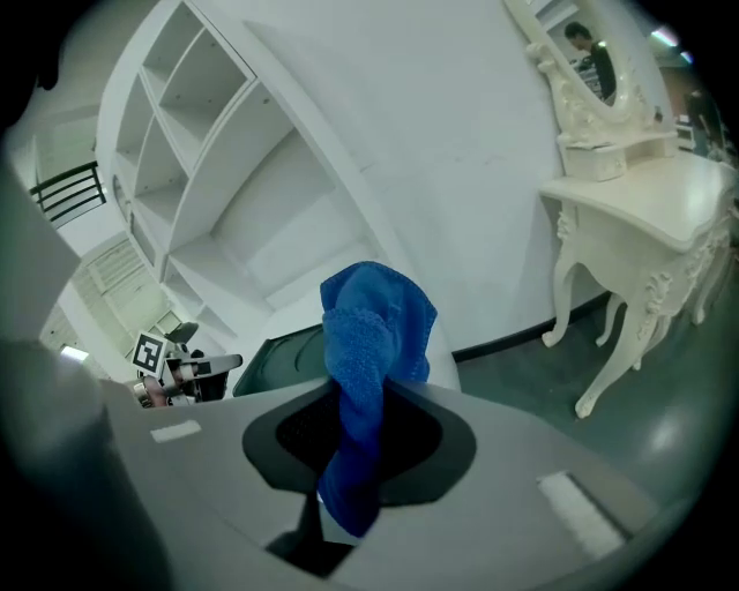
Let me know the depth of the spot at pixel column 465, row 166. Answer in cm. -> 41.0cm
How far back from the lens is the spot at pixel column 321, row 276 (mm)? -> 667mm
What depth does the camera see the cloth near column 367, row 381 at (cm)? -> 8.3cm
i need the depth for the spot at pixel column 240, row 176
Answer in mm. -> 449mm
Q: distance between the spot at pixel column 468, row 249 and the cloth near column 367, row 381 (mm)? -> 622mm
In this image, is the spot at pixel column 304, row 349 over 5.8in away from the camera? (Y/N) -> Y
